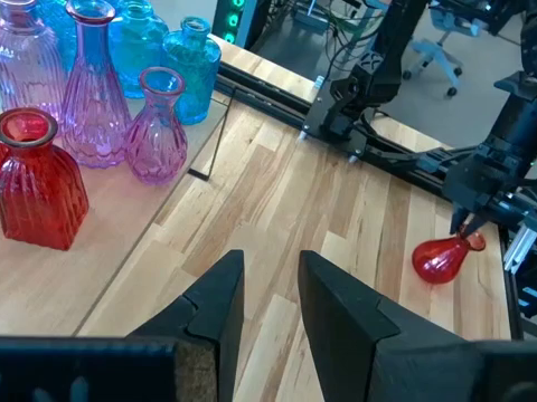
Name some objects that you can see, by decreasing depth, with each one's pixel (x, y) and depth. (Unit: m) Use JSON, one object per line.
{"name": "wooden board", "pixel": [270, 195], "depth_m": 0.592}
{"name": "blue glass vase", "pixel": [137, 37], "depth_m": 0.385}
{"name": "blue glass vase", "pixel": [189, 51], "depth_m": 0.368}
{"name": "purple glass vase", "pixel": [157, 147], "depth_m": 0.322}
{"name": "purple glass vase", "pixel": [95, 120], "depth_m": 0.322}

